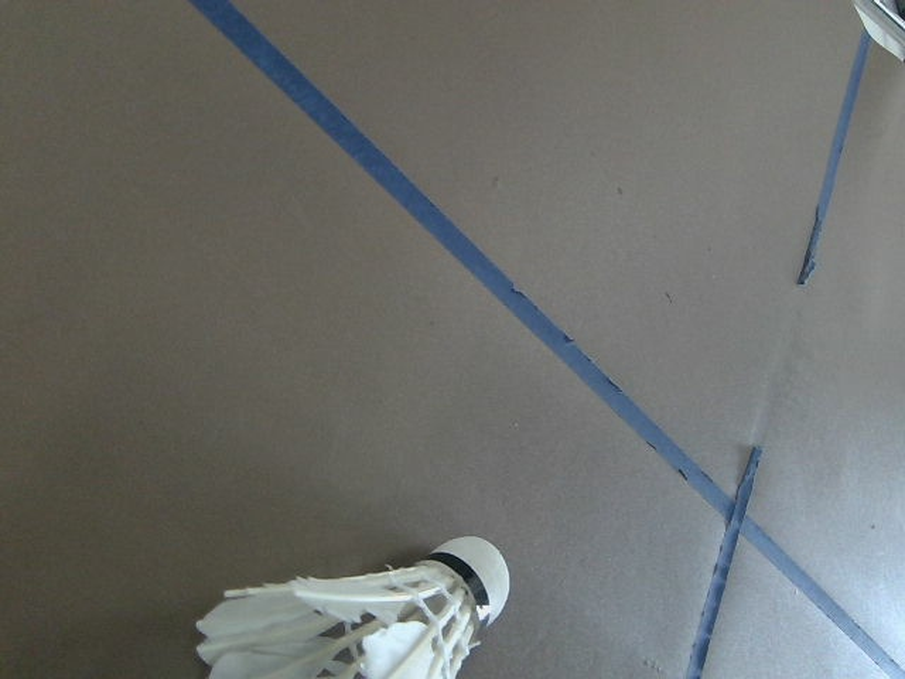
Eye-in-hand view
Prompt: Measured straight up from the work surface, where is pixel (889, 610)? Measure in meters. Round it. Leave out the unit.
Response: 0.00

